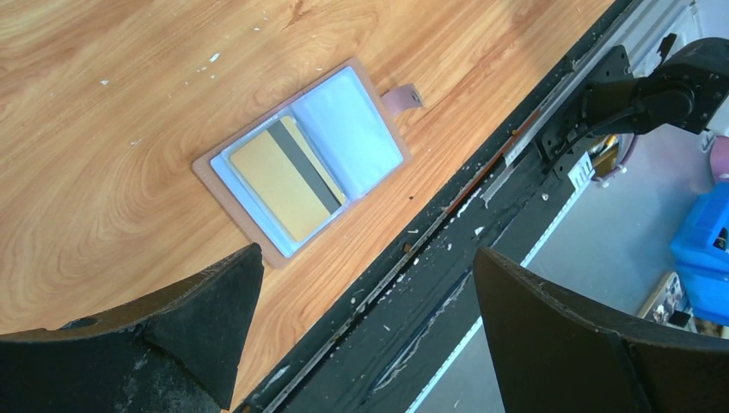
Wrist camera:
A gripper closing on the gold VIP card at (277,163) needs an opening of about 54 millimetres.
The gold VIP card at (277,163) is at a depth of 282 millimetres.
The span of the gold VIP card at (277,163) along its longest direction is 85 millimetres.
